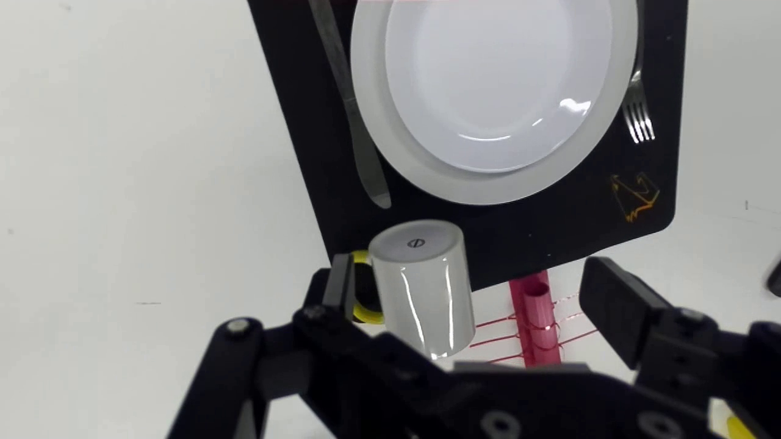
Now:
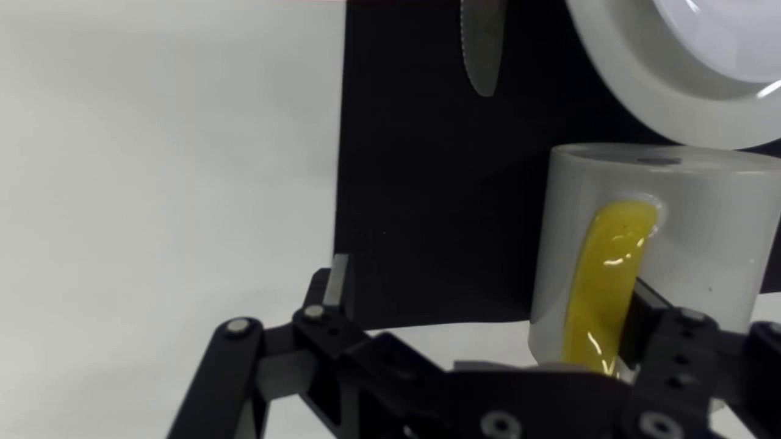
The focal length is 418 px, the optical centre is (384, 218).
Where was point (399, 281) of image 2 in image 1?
[375, 297]
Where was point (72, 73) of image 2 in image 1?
[216, 260]
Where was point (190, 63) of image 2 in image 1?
[255, 241]
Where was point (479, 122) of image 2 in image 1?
[389, 219]
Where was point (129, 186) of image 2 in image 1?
[247, 292]
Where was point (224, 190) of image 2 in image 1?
[283, 283]
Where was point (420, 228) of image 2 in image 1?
hidden
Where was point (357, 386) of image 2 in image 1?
on the gripper
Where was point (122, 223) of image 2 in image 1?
[249, 306]
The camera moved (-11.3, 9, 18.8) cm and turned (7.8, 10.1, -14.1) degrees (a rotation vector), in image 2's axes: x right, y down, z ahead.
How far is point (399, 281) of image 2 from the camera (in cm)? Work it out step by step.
Match in image 1: (375, 297)
Lens distortion: small
With the camera's turn undone = (375, 297) rotated by (-7.8, -10.1, 14.1) degrees = (272, 346)
Parallax in x = 272 - 399 = -127 px
Pixels from centre = 272 - 384 = -112 px
Depth = (focal length * move right - pixels from centre * move ahead) / parallax = (418 * (-11.3) - (-112) * 18.8) / (-127) = (-4723.4 - (-2105.6)) / (-127) = -2617.8 / (-127) = 20.6 cm
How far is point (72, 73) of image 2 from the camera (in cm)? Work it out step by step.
Match in image 1: (216, 260)
Lens distortion: small
With the camera's turn undone = (216, 260) rotated by (-7.8, -10.1, 14.1) degrees = (106, 268)
Parallax in y = 268 - 73 = 195 px
Pixels from centre = 268 - 218 = 50 px
Depth = (focal length * move down - pixels from centre * move ahead) / parallax = (418 * 9 - 50 * 18.8) / 195 = (3762 - 940) / 195 = 2822 / 195 = 14.5 cm
